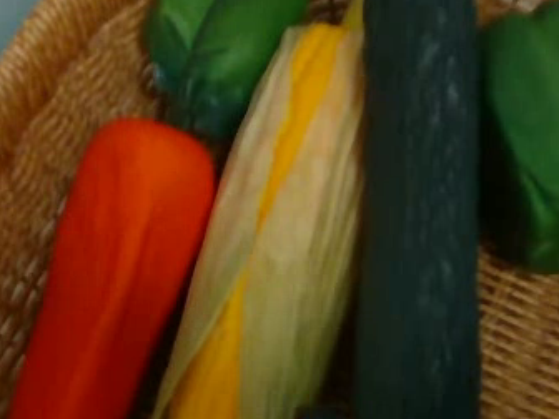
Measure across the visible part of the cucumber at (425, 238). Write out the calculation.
Actual size ≈ 3.5 cm
Edge pixels: (363, 237), (478, 240)
Apparent size = √((478 − 363)² + (240 − 237)²) = 115 px
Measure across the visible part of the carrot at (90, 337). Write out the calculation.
Actual size ≈ 3.5 cm
Edge pixels: (37, 320), (148, 357)
Apparent size = √((148 − 37)² + (357 − 320)²) = 117 px
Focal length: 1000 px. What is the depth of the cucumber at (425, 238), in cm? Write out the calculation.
Distance from the camera = focal length × actual size ÷ apparent size = 1000 × 3.5 ÷ 115 = 30.4 cm
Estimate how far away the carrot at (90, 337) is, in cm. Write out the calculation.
Distance from the camera = focal length × actual size ÷ apparent size = 1000 × 3.5 ÷ 117 = 29.9 cm
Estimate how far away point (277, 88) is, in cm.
33.1
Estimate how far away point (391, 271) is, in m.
0.298
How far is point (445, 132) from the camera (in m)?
0.299
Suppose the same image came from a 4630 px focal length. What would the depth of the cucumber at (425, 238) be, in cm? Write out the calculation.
Distance from the camera = focal length × actual size ÷ apparent size = 4630 × 3.5 ÷ 115 = 140.9 cm
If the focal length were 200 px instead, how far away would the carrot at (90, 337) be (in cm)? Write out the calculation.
Distance from the camera = focal length × actual size ÷ apparent size = 200 × 3.5 ÷ 117 = 6.0 cm
